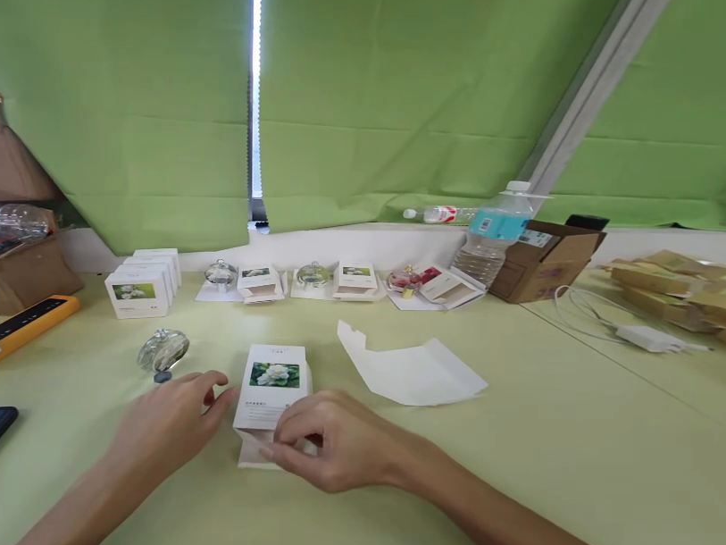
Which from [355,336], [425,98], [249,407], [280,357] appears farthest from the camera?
[425,98]

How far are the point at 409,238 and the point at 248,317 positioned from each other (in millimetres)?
442

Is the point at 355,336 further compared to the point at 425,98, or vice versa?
the point at 425,98

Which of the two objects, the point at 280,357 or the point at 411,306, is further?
the point at 411,306

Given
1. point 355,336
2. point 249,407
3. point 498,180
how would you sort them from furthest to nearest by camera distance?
point 498,180, point 355,336, point 249,407

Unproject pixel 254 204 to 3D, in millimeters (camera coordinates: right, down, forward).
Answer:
(-258, -215, 615)

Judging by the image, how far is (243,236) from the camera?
563 millimetres

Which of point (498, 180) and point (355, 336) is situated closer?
point (355, 336)

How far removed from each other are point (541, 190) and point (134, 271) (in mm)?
964

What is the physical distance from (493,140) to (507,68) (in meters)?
0.175

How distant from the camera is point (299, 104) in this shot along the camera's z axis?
45.6 centimetres

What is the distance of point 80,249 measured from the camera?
45.6 cm

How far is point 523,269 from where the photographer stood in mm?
690

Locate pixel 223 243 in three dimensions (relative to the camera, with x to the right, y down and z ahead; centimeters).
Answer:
(-30.3, -8.2, 55.1)

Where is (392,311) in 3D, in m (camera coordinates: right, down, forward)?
(0.047, 0.098, 0.602)

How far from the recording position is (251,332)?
45.6cm

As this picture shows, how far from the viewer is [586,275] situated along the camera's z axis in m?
0.978

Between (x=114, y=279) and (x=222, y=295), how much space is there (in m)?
0.198

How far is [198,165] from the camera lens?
458 mm

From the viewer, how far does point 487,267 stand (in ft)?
2.262

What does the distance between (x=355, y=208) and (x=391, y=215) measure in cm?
12.2

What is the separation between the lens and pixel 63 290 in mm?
409

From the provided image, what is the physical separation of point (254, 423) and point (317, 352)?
16.5 cm
